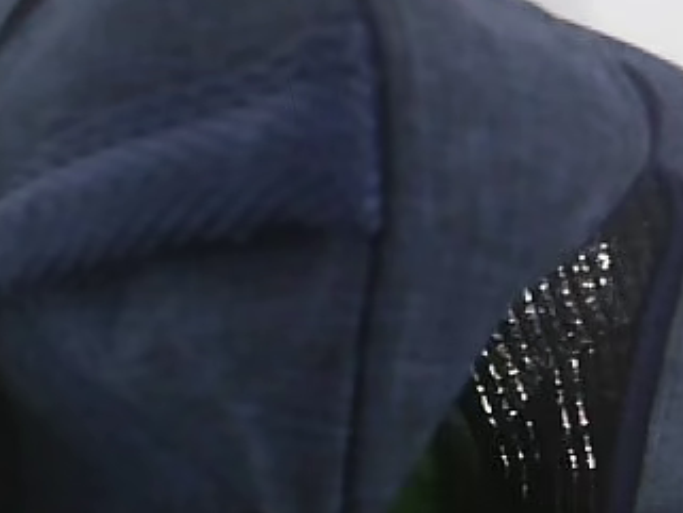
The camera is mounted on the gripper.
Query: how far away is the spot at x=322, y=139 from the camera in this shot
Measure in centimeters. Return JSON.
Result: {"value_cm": 11.7}
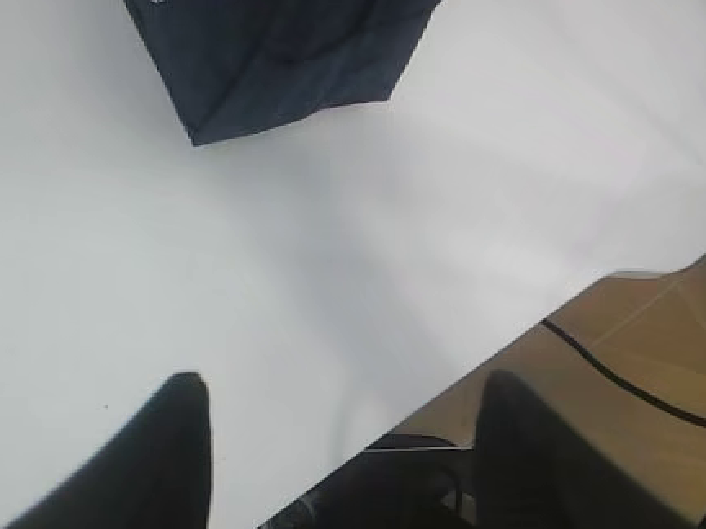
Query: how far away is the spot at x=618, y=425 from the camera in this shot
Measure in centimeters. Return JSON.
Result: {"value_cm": 134.9}
